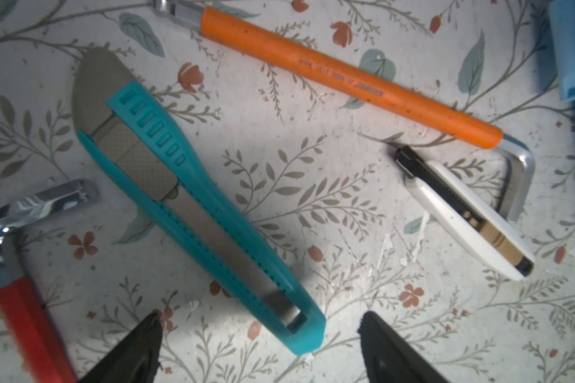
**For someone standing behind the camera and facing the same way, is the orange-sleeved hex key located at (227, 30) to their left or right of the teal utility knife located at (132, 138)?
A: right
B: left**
A

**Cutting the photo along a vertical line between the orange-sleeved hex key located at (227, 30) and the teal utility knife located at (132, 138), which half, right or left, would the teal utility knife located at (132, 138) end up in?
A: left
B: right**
A

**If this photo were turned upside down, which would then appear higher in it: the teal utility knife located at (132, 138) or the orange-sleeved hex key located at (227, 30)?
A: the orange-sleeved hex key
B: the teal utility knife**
B

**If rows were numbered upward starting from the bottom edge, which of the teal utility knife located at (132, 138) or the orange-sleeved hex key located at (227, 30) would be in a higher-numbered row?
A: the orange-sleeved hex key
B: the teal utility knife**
A

